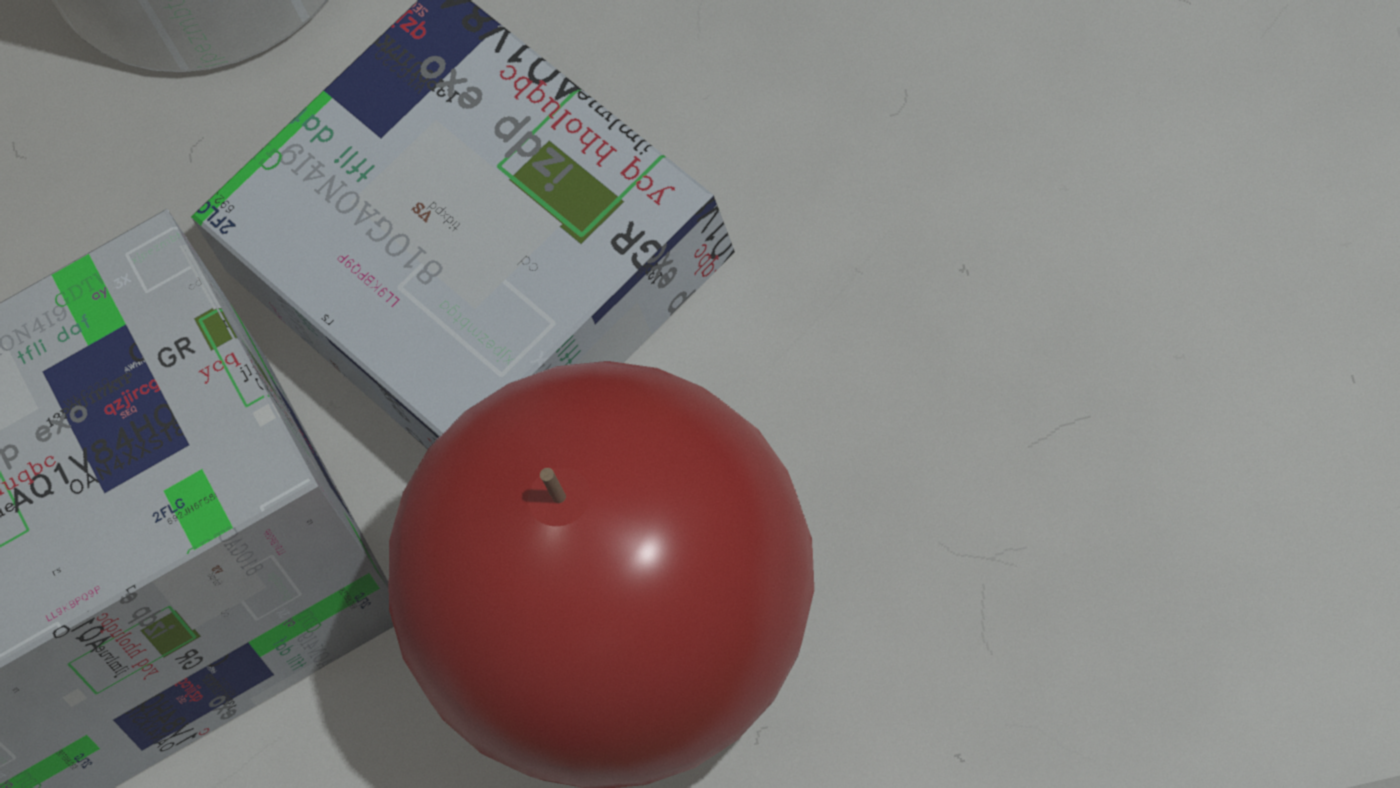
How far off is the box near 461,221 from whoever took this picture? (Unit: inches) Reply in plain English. By my estimate, the box near 461,221 is 29.2 inches from the camera.
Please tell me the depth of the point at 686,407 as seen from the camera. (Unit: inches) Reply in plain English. The z-distance from the camera to the point at 686,407 is 26.6 inches.
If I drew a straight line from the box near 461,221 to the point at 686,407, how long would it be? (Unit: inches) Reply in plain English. Measured point to point, the box near 461,221 and the point at 686,407 are 3.5 inches apart.
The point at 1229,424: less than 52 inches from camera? Yes.
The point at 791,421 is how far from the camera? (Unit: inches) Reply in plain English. The camera depth at the point at 791,421 is 29.1 inches.
